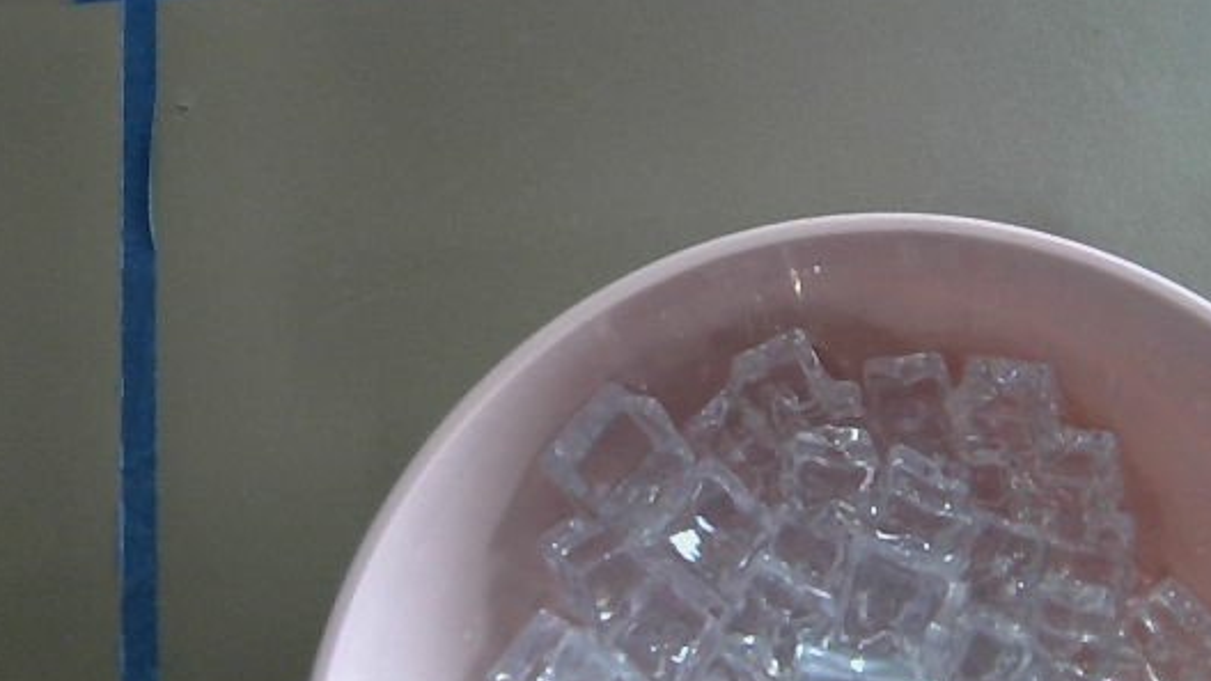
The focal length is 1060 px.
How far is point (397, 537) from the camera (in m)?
0.187
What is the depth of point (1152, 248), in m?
0.282
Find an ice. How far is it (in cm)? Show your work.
Location: (618, 457)
Endpoints: (576, 502), (662, 407)
Size in the image = √((662 − 576)² + (502 − 407)²) = 128 px
Actual size ≈ 2.9 cm
Depth = focal length × actual size ÷ size in the image = 1060 × 2.9 ÷ 128 = 24.0 cm
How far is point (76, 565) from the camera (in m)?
0.282
